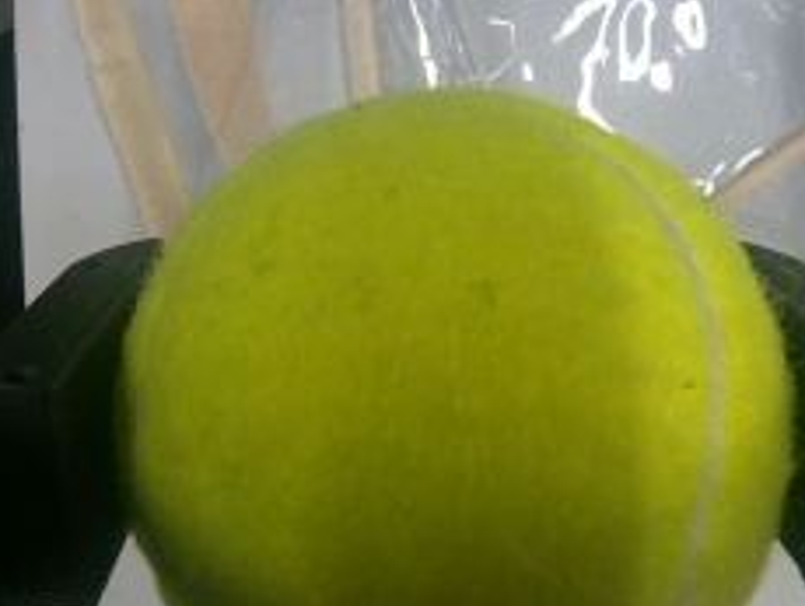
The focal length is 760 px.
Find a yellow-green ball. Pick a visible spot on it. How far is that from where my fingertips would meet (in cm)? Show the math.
Where the fingertips would meet: at (433, 348), depth ≈ 11.2 cm
Yellow-green ball: at (456, 411), depth ≈ 6.2 cm
Forward = object depth - fingertip depth = 6.2 - 11.2 = -5.0 cm
Right of the fingertips ≈ -0.2 cm
Down from the fingertips ≈ 0.2 cm
Total distance = √(forward² + right² + down²) = √((-5.0)² + (-0.2)² + 0.2²) = 5.0 cm
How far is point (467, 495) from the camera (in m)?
0.061
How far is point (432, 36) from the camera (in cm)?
29.8
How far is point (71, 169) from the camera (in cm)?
30.5
